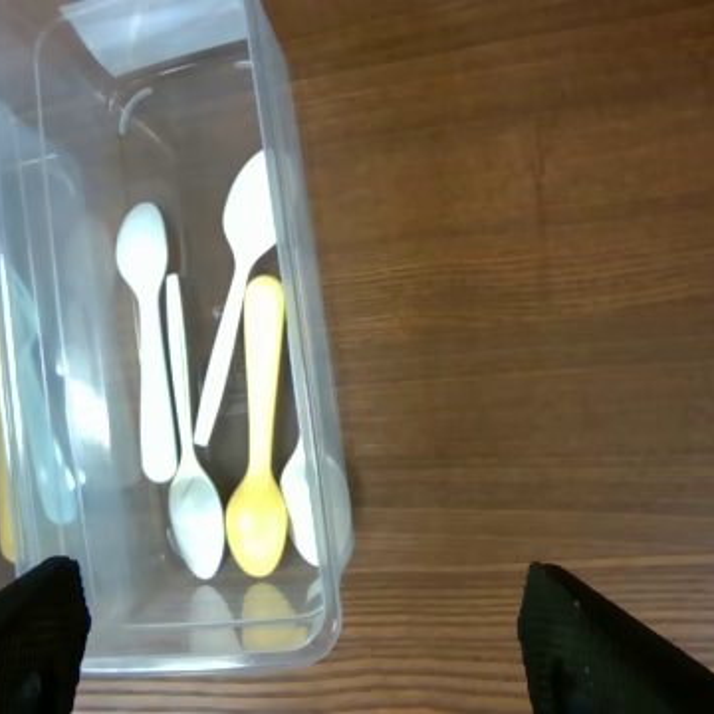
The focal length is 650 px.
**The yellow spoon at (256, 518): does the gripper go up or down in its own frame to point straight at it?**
down

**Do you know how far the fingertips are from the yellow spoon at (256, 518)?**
25.0 cm

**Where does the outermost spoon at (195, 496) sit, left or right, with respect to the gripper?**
left

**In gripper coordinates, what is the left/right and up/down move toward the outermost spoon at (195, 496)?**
6.0 cm left; 14.6 cm down

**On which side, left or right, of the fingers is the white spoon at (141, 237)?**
left

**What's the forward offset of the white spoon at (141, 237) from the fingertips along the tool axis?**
29.4 cm

